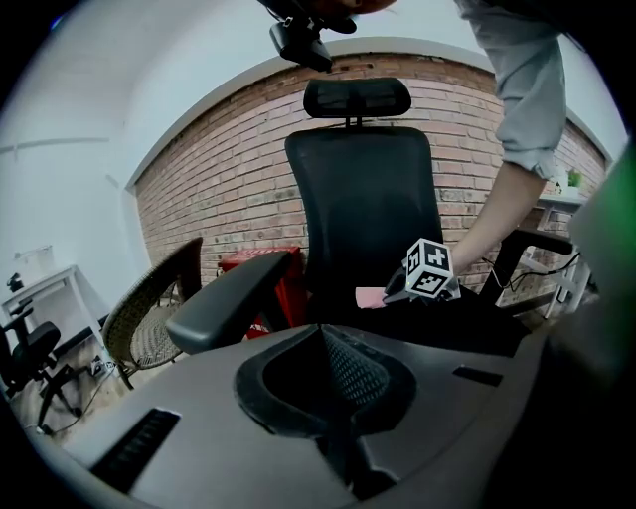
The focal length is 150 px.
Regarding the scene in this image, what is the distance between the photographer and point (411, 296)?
0.30m

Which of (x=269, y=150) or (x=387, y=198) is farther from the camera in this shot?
(x=269, y=150)

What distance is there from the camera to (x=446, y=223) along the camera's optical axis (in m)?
0.56

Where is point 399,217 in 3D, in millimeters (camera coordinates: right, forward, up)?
(260, 440, 108)

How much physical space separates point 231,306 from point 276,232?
26.56 inches

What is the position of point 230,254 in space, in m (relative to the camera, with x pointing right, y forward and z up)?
(-0.571, 0.883, -0.020)

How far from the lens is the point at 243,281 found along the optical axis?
17.0 centimetres

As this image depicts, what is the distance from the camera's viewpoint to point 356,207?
0.45 m

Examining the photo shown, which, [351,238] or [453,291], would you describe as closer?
[453,291]

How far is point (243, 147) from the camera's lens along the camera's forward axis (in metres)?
0.66

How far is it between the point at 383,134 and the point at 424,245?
18.70 inches

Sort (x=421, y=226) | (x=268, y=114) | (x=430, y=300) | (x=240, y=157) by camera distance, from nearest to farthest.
(x=430, y=300)
(x=421, y=226)
(x=268, y=114)
(x=240, y=157)

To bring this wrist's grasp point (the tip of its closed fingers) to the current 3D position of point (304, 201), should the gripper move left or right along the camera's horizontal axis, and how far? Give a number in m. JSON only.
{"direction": "left", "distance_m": 0.053}

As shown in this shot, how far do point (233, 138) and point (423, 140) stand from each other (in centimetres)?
94.1

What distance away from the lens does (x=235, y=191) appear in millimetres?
749

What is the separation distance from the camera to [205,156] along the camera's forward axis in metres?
0.73

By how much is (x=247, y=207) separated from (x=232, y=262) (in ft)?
1.04

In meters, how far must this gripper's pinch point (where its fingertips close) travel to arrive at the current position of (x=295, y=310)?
0.63

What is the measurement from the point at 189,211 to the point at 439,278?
1.38m

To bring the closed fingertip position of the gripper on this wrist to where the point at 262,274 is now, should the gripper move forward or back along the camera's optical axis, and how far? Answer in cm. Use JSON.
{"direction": "forward", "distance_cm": 8.0}

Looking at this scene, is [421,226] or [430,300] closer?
[430,300]

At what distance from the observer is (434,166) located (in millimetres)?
505

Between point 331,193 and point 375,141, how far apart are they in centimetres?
26.9

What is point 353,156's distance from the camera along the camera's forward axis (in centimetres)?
45.2

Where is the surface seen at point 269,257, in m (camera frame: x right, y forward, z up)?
(-0.089, 0.264, -0.013)

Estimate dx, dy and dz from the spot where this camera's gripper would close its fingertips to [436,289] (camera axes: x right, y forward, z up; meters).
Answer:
(0.217, 0.129, -0.021)

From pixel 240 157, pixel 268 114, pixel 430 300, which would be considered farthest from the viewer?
pixel 240 157
